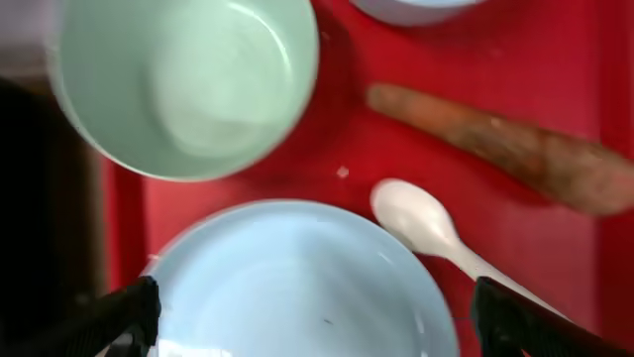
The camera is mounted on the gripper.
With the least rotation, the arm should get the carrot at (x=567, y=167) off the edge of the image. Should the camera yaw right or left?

Left.

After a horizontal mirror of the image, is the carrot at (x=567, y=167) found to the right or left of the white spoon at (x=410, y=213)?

Left.

